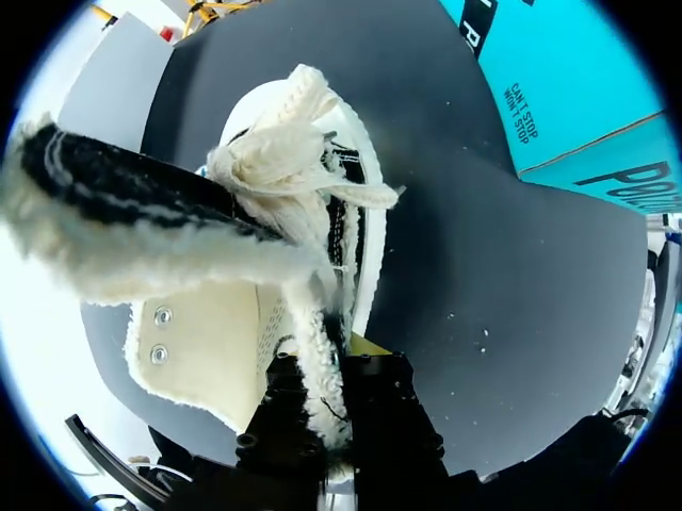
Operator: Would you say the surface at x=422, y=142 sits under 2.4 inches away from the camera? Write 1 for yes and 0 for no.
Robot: 0
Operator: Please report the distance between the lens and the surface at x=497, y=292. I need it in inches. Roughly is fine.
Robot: Approx. 5 inches.
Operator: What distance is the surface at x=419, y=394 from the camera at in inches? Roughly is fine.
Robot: Approx. 6 inches.
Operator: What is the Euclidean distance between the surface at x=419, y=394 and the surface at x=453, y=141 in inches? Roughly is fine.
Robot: Approx. 8 inches.
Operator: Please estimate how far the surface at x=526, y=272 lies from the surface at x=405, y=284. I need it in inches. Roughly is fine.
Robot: Approx. 4 inches.
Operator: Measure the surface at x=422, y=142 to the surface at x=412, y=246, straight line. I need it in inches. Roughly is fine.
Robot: Approx. 3 inches.
